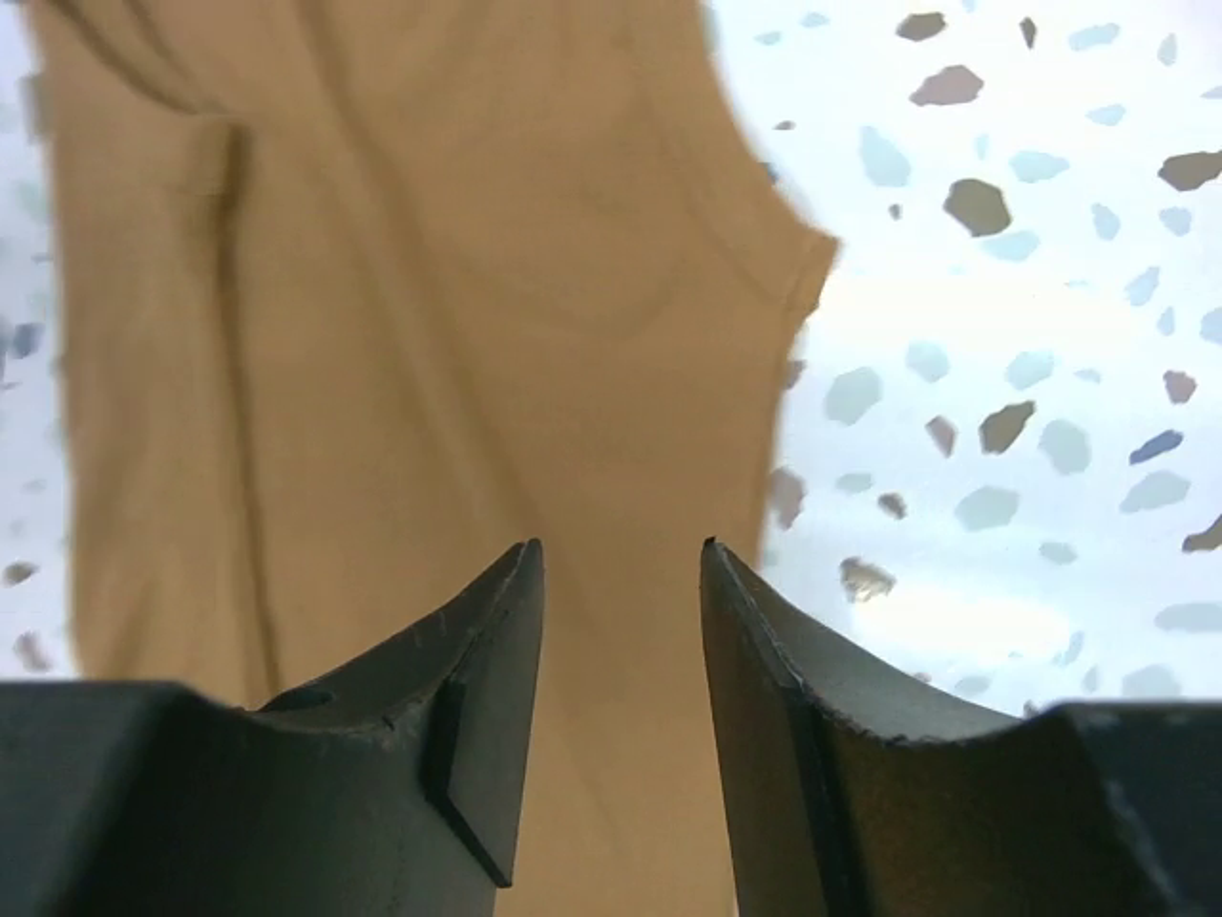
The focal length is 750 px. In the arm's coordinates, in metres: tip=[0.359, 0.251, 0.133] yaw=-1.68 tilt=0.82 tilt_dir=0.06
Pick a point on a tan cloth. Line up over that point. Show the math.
Tan cloth: pixel (440, 281)
Spot straight below the gripper: (683, 496)
Offset right in the picture ≈ -0.086 m
Offset up in the picture ≈ 0.076 m
Picture right, in the arm's axes = (cos(yaw), sin(yaw)) = (cos(-1.68), sin(-1.68)) = (-0.109, -0.994)
Picture up, in the arm's axes = (-sin(yaw), cos(yaw)) = (0.994, -0.109)
Move = offset right * picture right + offset up * picture up = -0.086 * (-0.109, -0.994) + 0.076 * (0.994, -0.109) = (0.085, 0.077) m
New position = tip + move = (0.359, 0.251) + (0.085, 0.077) = (0.444, 0.328) m
Length of the move = sqrt(0.085^2 + 0.077^2) = 0.115 m
Already lined up (within 0.02 m)? 0.115 >= 0.02, so no
